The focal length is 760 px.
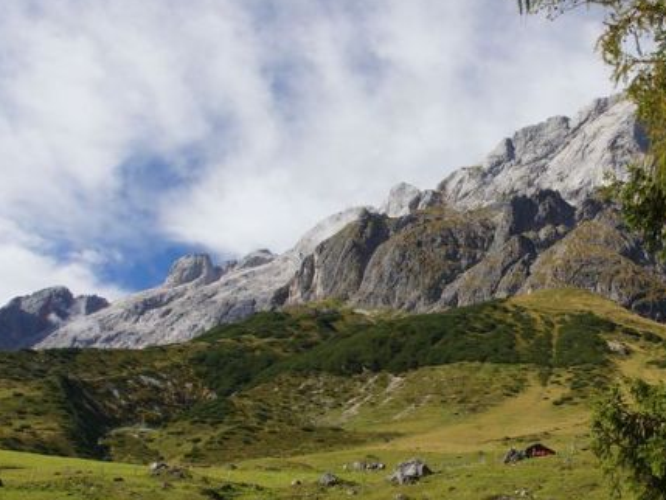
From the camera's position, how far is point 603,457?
59.7 feet

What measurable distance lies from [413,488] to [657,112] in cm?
4230

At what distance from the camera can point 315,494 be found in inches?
2228

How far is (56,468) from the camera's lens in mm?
69979

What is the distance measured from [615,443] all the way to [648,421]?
0.96 metres

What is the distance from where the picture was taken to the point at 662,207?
1537cm

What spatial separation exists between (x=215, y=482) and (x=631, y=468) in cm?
4795

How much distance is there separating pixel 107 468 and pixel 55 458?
13.2 metres

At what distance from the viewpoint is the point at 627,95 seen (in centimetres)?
1168

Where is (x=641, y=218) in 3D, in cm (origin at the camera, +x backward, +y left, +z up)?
(-1585, -673, 69)

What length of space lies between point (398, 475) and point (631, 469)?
41.4 m

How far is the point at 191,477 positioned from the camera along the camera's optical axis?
2471 inches

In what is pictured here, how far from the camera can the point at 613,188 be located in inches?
646

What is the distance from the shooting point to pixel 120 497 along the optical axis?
5217cm

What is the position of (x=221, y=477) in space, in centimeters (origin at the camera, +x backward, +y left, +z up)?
(-6606, 913, -1907)

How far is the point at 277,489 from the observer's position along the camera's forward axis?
60055 millimetres

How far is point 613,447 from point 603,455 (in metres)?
0.48

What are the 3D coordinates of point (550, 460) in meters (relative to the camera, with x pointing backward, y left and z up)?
(-54.08, -15.85, -15.38)
